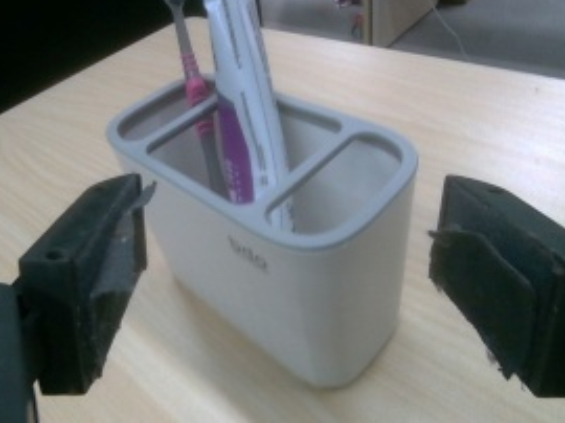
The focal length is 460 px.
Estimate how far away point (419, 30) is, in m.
1.97
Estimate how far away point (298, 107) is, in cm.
22.1
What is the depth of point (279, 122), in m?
0.22
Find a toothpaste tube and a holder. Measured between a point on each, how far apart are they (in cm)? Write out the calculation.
Toothpaste tube: at (254, 145), depth ~ 21.7 cm
Holder: at (302, 285), depth ~ 16.5 cm
Offset in the image plane ~ 5.7 cm
Depth offset = 21.7 - 16.5 = 5.2 cm
Distance = sqrt(offset in the image plane**2 + depth offset**2) = sqrt(5.7**2 + 5.2**2) = 7.7 cm
